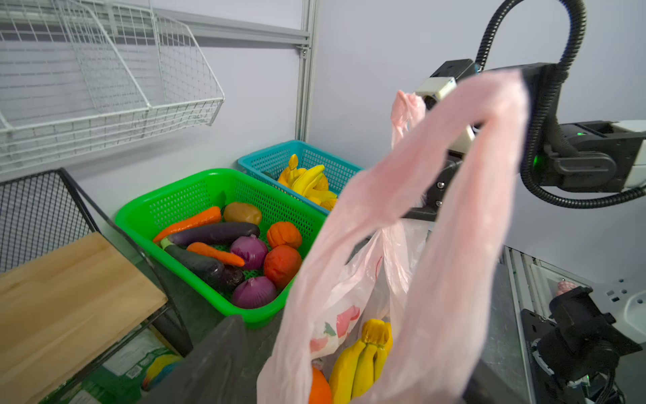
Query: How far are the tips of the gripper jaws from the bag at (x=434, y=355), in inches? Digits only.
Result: 1.7
